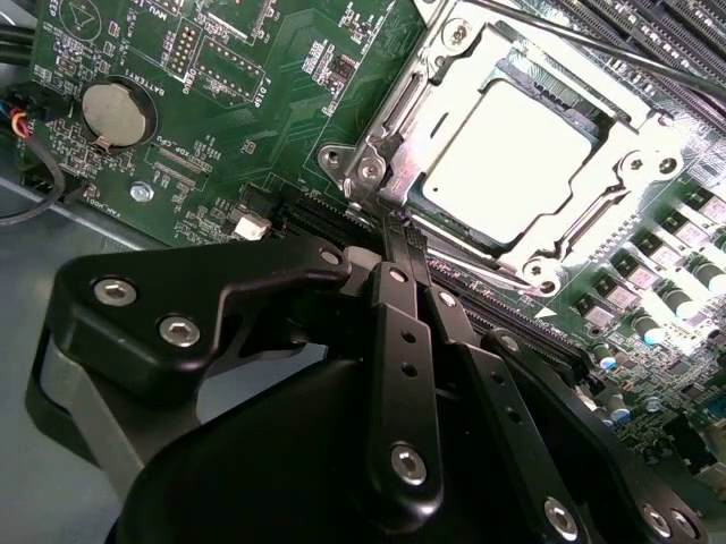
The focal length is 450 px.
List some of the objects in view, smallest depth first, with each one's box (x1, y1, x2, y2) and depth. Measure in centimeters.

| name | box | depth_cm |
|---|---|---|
| green motherboard | [32, 0, 726, 450] | 14.1 |
| silver capacitor | [693, 263, 726, 295] | 15.7 |
| silver capacitor | [661, 289, 699, 320] | 16.2 |
| silver capacitor | [632, 315, 667, 346] | 17.1 |
| silver capacitor | [592, 343, 617, 371] | 17.9 |
| silver capacitor | [606, 393, 631, 424] | 19.1 |
| silver capacitor | [644, 397, 664, 414] | 19.7 |

